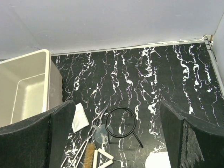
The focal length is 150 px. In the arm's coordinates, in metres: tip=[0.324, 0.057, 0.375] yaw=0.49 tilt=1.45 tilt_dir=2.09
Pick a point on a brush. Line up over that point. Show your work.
Brush: pixel (89, 154)
Going straight down, the gripper lands at: (142, 156)
Offset right in the picture ≈ -0.160 m
Offset up in the picture ≈ 0.007 m
Picture right, in the arm's axes = (cos(yaw), sin(yaw)) = (cos(0.49), sin(0.49)) = (0.882, 0.471)
Picture up, in the arm's axes = (-sin(yaw), cos(yaw)) = (-0.471, 0.882)
Move = offset right × picture right + offset up × picture up = -0.160 × (0.882, 0.471) + 0.007 × (-0.471, 0.882) = (-0.144, -0.069) m
Target = tip + move = (0.324, 0.057) + (-0.144, -0.069) = (0.180, -0.012) m
Distance to move = √((-0.144)² + (-0.069)²) = 0.160 m
Lined up already (within 0.02 m)? 0.160 ≥ 0.02, so no
